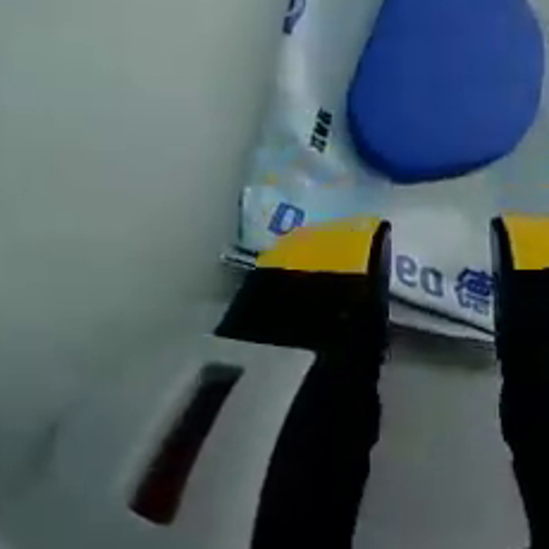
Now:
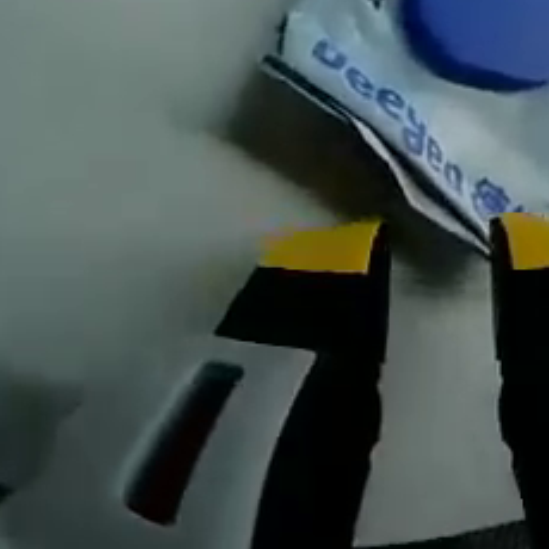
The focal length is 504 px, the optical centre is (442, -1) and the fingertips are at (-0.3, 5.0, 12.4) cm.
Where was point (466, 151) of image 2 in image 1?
[441, 249]
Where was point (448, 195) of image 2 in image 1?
[428, 303]
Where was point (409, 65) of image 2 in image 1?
[368, 189]
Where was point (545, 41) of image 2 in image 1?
[502, 104]
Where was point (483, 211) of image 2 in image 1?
[468, 298]
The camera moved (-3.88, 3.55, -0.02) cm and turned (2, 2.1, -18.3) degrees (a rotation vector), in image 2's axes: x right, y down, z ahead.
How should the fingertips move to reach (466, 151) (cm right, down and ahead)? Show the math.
Match in image 1: (441, 249)
Lens distortion: large, but it mostly cancels out here
Without the rotation = (441, 249) rotated by (-2, -2.1, 18.3) degrees = (340, 256)
Disparity in x = 340 - 466 = -126 px
Pixels from centre = 340 - 442 = -102 px
Depth = (focal length * move right - pixels from centre * move ahead) / disparity = (504 * (-3.88) - (-102) * (-0.02)) / (-126) = (-1955.52 - 2.04) / (-126) = -1957.56 / (-126) = 15.5 cm
Right of the camera ≈ 0.8 cm
Down from the camera ≈ 4.9 cm
Offset = (right, down, depth) - fingertips = (0.8, 4.9, 15.5) - (-0.3, 5.0, 12.4) = (1.1, -0.1, 3.1) cm
Between the fingers? no
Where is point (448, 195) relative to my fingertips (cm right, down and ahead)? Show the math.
Match in image 1: (428, 303)
Lens distortion: too large to triangulate
Depth by eye ≈ 12.4 cm
Right of the camera ≈ 0.2 cm
Down from the camera ≈ 5.1 cm
Offset = (right, down, depth) - fingertips = (0.2, 5.1, 12.4) - (-0.3, 5.0, 12.4) = (0.5, 0.1, 0.0) cm
Between the fingers? yes
